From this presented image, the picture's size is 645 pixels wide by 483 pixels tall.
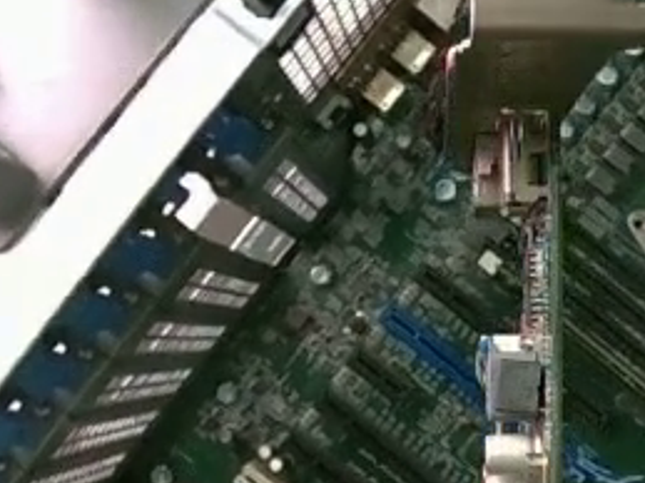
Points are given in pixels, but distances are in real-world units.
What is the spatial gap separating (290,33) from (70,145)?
192mm

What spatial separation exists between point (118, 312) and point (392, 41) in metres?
0.154

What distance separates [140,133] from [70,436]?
107 millimetres

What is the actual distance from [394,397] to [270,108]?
5.27 inches

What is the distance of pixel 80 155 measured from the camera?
0.424 metres

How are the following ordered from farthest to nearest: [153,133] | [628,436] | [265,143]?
[628,436] → [265,143] → [153,133]

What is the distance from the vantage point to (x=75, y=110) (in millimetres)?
425

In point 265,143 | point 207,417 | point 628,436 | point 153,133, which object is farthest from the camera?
point 207,417

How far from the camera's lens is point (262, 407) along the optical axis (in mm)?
382

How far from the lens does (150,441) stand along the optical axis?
0.388m

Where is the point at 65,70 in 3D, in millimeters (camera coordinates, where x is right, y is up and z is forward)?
(-103, 68, 428)

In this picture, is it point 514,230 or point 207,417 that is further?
point 207,417

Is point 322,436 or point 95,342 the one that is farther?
point 322,436

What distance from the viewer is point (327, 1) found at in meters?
0.301

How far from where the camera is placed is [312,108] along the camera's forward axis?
1.162 ft

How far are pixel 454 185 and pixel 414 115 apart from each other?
31 millimetres

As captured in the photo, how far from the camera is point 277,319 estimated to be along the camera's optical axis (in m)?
0.385

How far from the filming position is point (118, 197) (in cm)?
24.2

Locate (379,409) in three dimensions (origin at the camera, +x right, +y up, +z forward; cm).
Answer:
(2.2, -6.5, 37.4)

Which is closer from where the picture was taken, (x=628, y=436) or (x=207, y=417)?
(x=628, y=436)

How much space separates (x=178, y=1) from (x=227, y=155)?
6.48 inches

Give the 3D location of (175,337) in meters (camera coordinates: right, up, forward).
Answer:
(-0.047, -0.032, 0.324)

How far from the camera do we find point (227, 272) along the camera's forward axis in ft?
1.064
